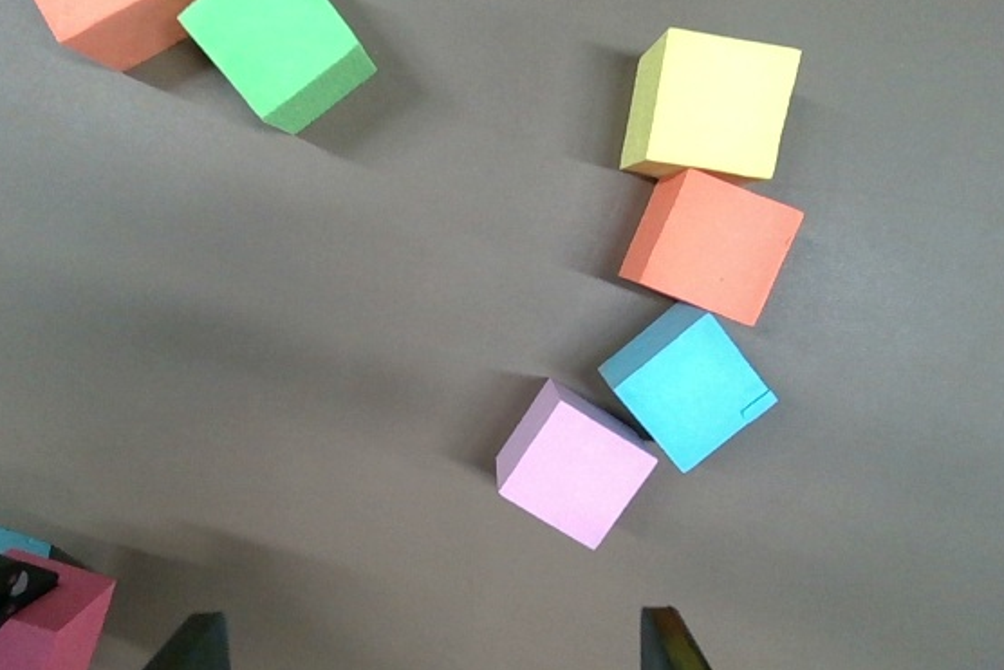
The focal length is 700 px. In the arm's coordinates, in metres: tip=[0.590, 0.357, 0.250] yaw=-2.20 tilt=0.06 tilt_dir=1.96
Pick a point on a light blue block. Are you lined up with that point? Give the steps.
Light blue block: at (681, 376)
Where the gripper would land: (473, 395)
Offset right in the image ≈ 0.107 m
Offset up in the image ≈ 0.021 m
Image right, in the arm's axes = (cos(yaw), sin(yaw)) = (cos(-2.20), sin(-2.20)) = (-0.589, -0.808)
Image up, in the arm's axes = (-sin(yaw), cos(yaw)) = (0.808, -0.589)
Move = offset right * image right + offset up * image up = 0.107 * (-0.589, -0.808) + 0.021 * (0.808, -0.589) = (-0.046, -0.099) m
Target = tip + move = (0.590, 0.357) + (-0.046, -0.099) = (0.544, 0.258) m
Length of the move = sqrt((-0.046)^2 + (-0.099)^2) = 0.109 m
Lined up (within 0.02 m)? 0.109 >= 0.02, so no
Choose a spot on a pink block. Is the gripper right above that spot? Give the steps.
Pink block: at (38, 656)
Where the gripper would land: (473, 395)
Offset right in the image ≈ -0.217 m
Offset up in the image ≈ -0.115 m
Image right, in the arm's axes = (cos(yaw), sin(yaw)) = (cos(-2.20), sin(-2.20)) = (-0.589, -0.808)
Image up, in the arm's axes = (-sin(yaw), cos(yaw)) = (0.808, -0.589)
Move = offset right * image right + offset up * image up = -0.217 * (-0.589, -0.808) + (-0.115) * (0.808, -0.589) = (0.035, 0.243) m
Target = tip + move = (0.590, 0.357) + (0.035, 0.243) = (0.625, 0.600) m
Length of the move = sqrt(0.035^2 + 0.243^2) = 0.246 m
Lined up (within 0.02 m)? 0.246 >= 0.02, so no
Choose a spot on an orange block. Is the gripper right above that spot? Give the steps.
Orange block: at (714, 241)
Where the gripper would land: (473, 395)
Offset right in the image ≈ 0.120 m
Offset up in the image ≈ 0.088 m
Image right, in the arm's axes = (cos(yaw), sin(yaw)) = (cos(-2.20), sin(-2.20)) = (-0.589, -0.808)
Image up, in the arm's axes = (-sin(yaw), cos(yaw)) = (0.808, -0.589)
Move = offset right * image right + offset up * image up = 0.120 * (-0.589, -0.808) + 0.088 * (0.808, -0.589) = (0.000, -0.149) m
Target = tip + move = (0.590, 0.357) + (0.000, -0.149) = (0.590, 0.208) m
Length of the move = sqrt(0.000^2 + (-0.149)^2) = 0.149 m
Lined up (within 0.02 m)? 0.149 >= 0.02, so no
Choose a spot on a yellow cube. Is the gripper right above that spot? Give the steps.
Yellow cube: at (714, 93)
Where the gripper would land: (473, 395)
Offset right in the image ≈ 0.116 m
Offset up in the image ≈ 0.156 m
Image right, in the arm's axes = (cos(yaw), sin(yaw)) = (cos(-2.20), sin(-2.20)) = (-0.589, -0.808)
Image up, in the arm's axes = (-sin(yaw), cos(yaw)) = (0.808, -0.589)
Move = offset right * image right + offset up * image up = 0.116 * (-0.589, -0.808) + 0.156 * (0.808, -0.589) = (0.058, -0.186) m
Target = tip + move = (0.590, 0.357) + (0.058, -0.186) = (0.648, 0.171) m
Length of the move = sqrt(0.058^2 + (-0.186)^2) = 0.195 m
Lined up (within 0.02 m)? 0.195 >= 0.02, so no
